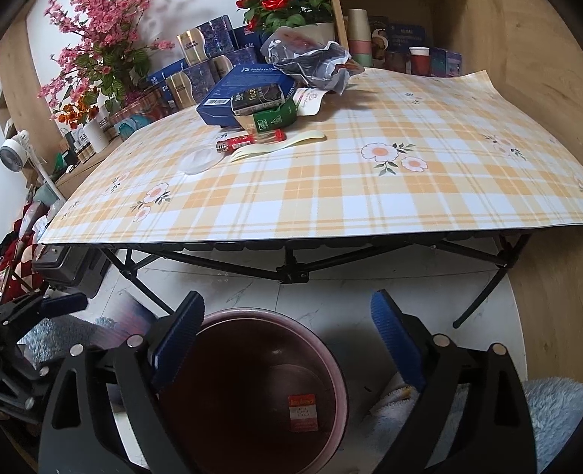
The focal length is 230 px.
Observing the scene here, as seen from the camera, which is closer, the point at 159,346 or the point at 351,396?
the point at 159,346

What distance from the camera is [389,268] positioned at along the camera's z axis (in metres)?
0.658

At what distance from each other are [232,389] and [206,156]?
40.1cm

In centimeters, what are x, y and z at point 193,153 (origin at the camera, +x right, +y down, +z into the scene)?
(-13.4, -11.4, 28.4)

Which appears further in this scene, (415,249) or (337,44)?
(415,249)

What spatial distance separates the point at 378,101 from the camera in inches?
12.47

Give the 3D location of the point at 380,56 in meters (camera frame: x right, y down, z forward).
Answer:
(0.313, -0.626, 0.579)

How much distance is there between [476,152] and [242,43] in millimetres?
883

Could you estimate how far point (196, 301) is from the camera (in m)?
0.098

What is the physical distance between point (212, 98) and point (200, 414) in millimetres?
503

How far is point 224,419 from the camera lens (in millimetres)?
310

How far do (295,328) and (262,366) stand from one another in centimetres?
18.7

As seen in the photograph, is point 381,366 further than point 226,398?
Yes

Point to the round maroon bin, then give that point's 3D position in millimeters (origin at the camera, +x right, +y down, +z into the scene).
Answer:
[337,370], at (50, 147, 220)

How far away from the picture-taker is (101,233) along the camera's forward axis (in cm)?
22.8

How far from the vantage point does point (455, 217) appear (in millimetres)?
140

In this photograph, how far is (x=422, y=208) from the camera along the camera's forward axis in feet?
0.503

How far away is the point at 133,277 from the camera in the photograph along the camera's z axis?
449 mm
